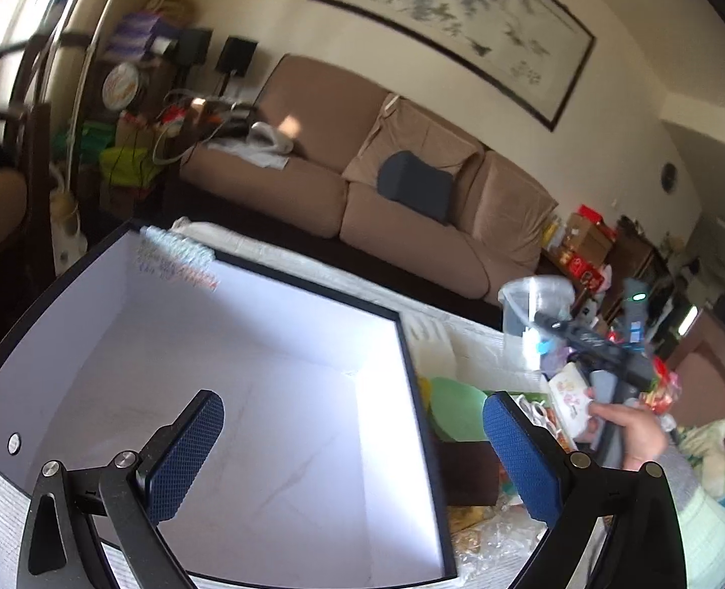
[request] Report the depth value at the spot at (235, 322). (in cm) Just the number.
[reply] 34.2
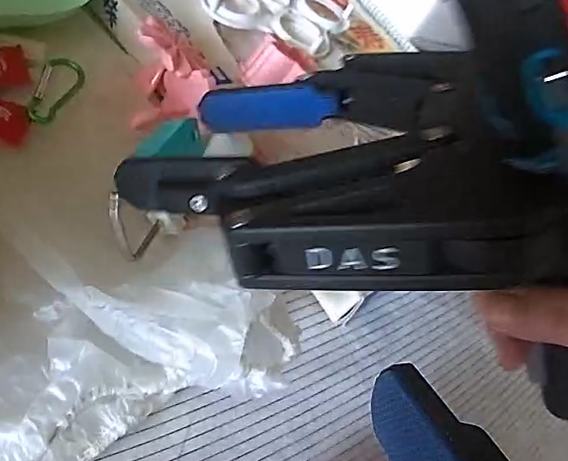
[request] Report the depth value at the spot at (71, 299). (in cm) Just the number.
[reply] 16.9
